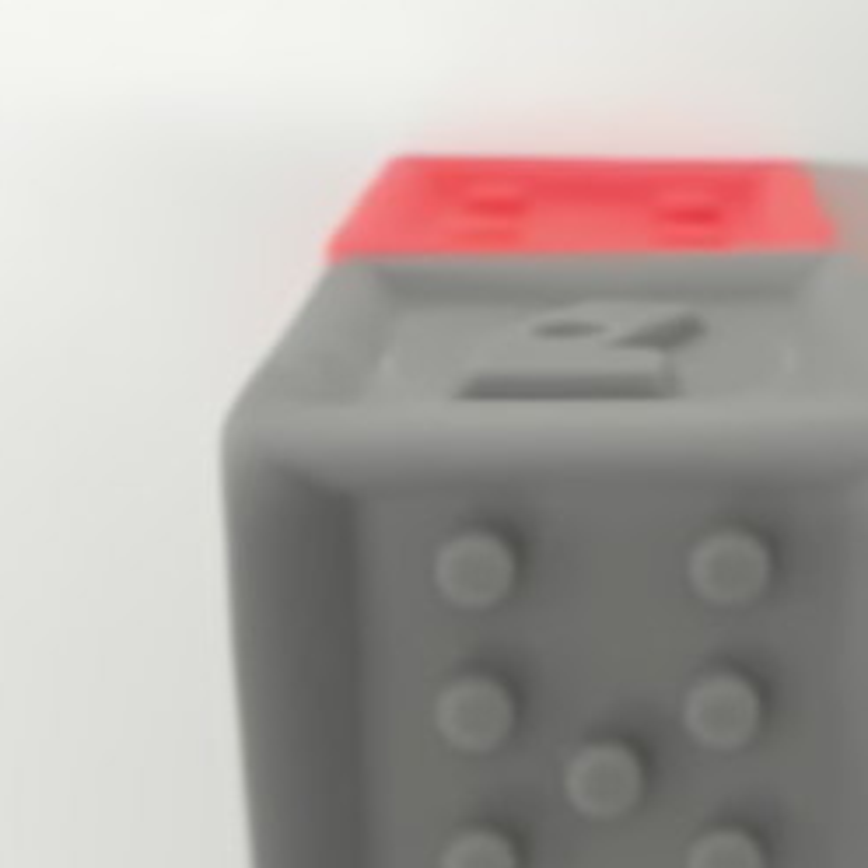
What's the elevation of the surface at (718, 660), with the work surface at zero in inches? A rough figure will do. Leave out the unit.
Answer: 4
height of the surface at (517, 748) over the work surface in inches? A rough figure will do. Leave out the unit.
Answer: 4
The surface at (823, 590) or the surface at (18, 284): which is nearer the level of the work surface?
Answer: surface at (18, 284)
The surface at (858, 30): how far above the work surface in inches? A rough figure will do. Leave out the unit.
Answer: 0
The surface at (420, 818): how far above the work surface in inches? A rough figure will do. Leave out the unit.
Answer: 4
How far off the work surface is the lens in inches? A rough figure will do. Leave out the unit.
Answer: 9
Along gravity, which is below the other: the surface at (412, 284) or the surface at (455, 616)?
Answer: surface at (412, 284)
